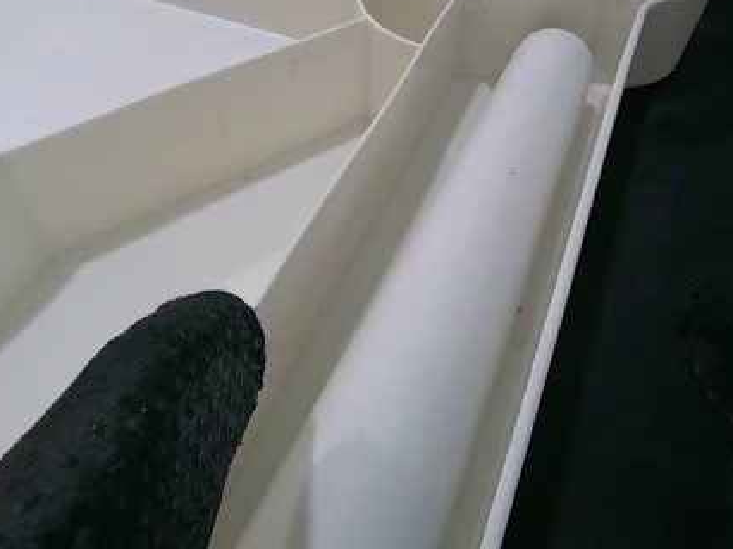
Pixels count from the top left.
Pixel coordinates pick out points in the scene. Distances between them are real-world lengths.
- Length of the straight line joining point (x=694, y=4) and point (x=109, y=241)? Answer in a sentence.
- The straight-line distance between point (x=694, y=4) and point (x=109, y=241) is 18 cm.
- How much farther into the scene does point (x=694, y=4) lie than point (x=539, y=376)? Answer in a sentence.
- Seen from the camera, point (x=694, y=4) lies further off than point (x=539, y=376) by about 8 cm.
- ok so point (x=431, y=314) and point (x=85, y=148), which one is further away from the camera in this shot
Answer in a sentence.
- Measured from the camera, the farther of point (x=431, y=314) and point (x=85, y=148) is point (x=85, y=148).
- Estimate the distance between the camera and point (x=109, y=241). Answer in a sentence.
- Point (x=109, y=241) has a depth from the camera of 17 cm.
